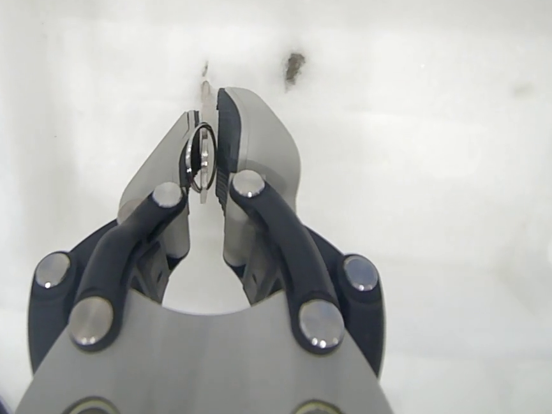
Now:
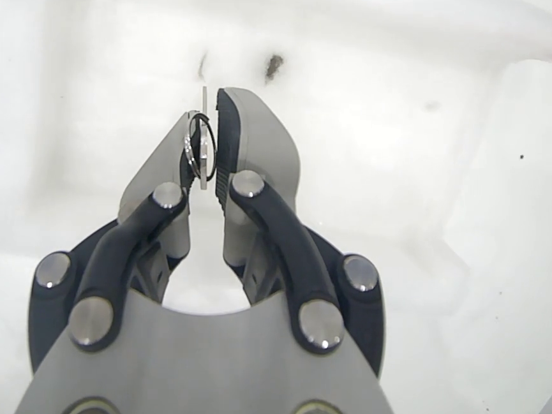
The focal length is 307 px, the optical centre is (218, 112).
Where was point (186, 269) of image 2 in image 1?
[230, 295]
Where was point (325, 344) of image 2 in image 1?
on the gripper
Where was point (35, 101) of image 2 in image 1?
[65, 104]
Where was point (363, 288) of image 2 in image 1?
on the gripper
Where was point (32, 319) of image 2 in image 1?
on the gripper
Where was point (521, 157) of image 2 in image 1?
out of view
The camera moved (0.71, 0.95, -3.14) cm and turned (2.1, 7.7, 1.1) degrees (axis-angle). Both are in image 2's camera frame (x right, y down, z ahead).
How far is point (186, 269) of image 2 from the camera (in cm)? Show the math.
Match in image 1: (230, 295)
Lens distortion: small
Without the rotation = (230, 295) rotated by (-2.1, -7.7, -1.1) degrees = (192, 311)
Parallax in y = 311 - 269 = 42 px
Pixels from centre = 311 - 112 = 199 px
Depth = (focal length * move down - pixels from centre * move ahead) / parallax = (307 * 0.95 - 199 * (-3.14)) / 42 = (291.65 - (-624.86)) / 42 = 916.51 / 42 = 21.8 cm
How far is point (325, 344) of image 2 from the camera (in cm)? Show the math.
Match in image 1: it moves with the camera, so can't triangulate
Estimated depth ~ 5.4 cm
